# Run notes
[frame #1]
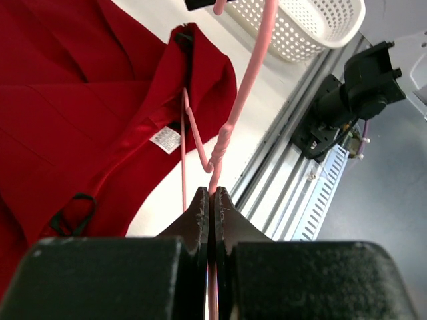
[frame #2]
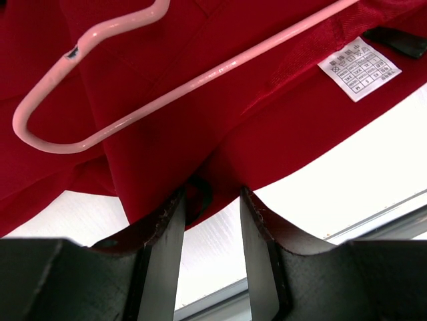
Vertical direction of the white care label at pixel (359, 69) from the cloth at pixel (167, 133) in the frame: up
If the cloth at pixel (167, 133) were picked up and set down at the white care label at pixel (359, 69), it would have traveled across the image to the right.
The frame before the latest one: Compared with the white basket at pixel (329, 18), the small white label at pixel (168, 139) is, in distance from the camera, closer.
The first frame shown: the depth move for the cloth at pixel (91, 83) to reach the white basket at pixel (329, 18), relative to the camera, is farther
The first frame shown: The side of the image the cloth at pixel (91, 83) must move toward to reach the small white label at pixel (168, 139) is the right.
